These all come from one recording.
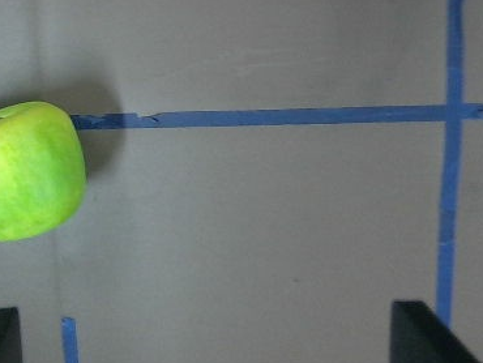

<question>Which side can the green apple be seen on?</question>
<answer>left</answer>
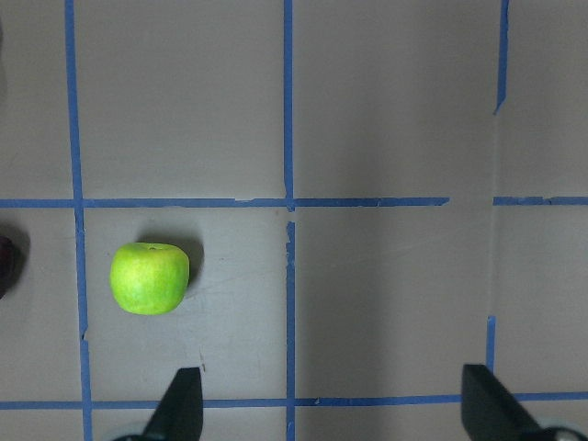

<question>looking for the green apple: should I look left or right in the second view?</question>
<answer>left</answer>
